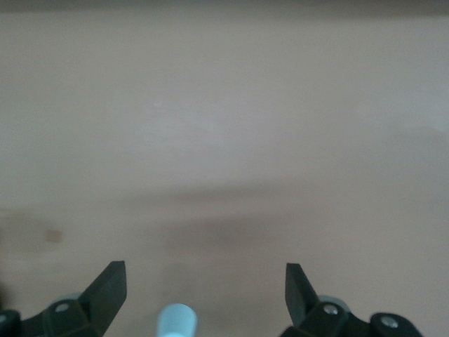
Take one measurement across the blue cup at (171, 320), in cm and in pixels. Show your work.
Actual span ≈ 7.8 cm
Edges: (158, 320), (196, 320)
Span in pixels = 196 - 158 = 38 px
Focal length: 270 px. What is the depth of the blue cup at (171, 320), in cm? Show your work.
Distance from the camera = focal length × actual span / span in pixels = 270 × 7.8 / 38 = 55.4 cm
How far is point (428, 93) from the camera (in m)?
0.580
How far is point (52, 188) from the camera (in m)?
0.521
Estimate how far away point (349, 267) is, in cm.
58.6
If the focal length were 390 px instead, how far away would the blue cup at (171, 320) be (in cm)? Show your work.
Distance from the camera = focal length × actual span / span in pixels = 390 × 7.8 / 38 = 80.1 cm
